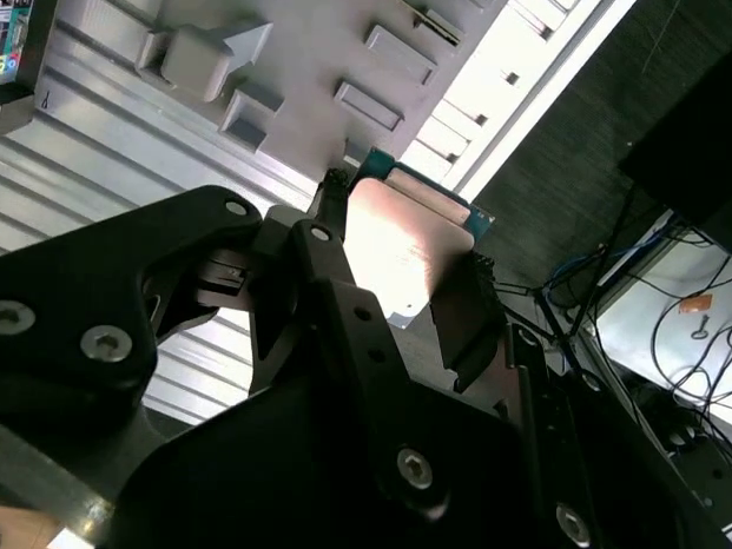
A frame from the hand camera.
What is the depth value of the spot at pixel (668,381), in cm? 153.5 cm
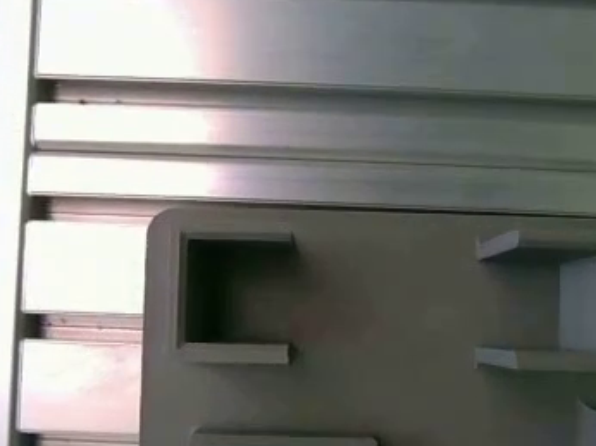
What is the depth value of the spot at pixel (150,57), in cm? 23.8 cm
